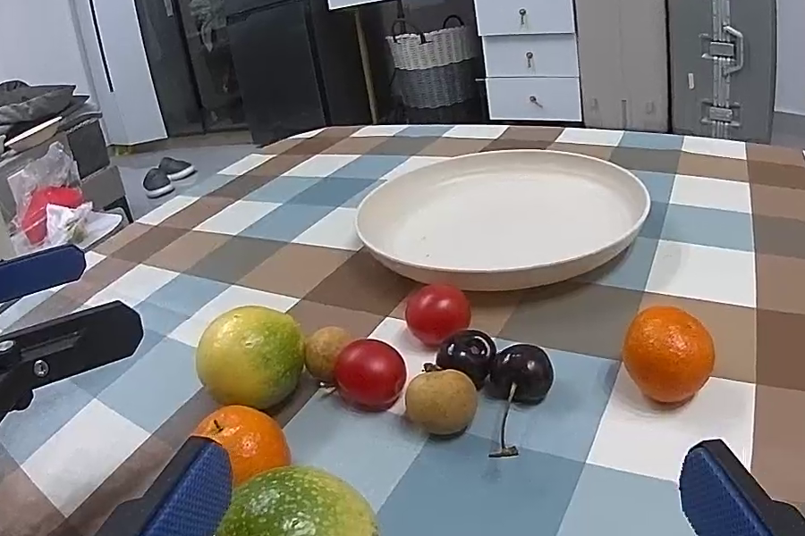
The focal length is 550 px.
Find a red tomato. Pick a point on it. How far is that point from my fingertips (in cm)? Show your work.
Where the fingertips would meet: pixel (460, 444), depth: about 12.9 cm
Red tomato: pixel (372, 374), depth: about 25.5 cm
Forward = object depth - fingertip depth = 25.5 - 12.9 = 12.6 cm
Right of the fingertips: about -4.0 cm
Down from the fingertips: about 0.2 cm
Total distance = sqrt(forward^2 + right^2 + down^2) = sqrt(12.6^2 + (-4.0)^2 + 0.2^2) = 13.2 cm
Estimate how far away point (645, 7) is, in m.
1.608
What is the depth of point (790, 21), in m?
1.779
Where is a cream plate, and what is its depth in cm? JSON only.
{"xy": [496, 221], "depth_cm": 42.3}
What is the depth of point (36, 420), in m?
0.272
